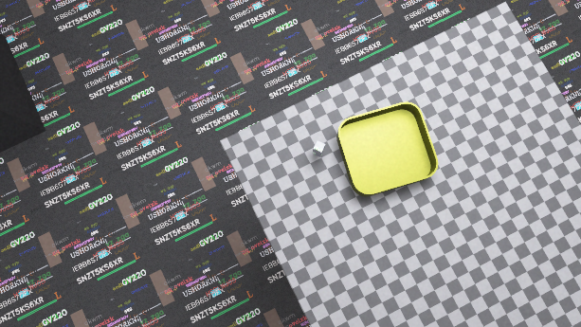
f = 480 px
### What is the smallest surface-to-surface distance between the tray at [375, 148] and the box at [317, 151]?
about 32 mm

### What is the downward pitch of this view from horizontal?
about 80 degrees

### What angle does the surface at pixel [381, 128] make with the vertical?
about 90 degrees

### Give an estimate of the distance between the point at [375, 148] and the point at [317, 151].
about 135 mm

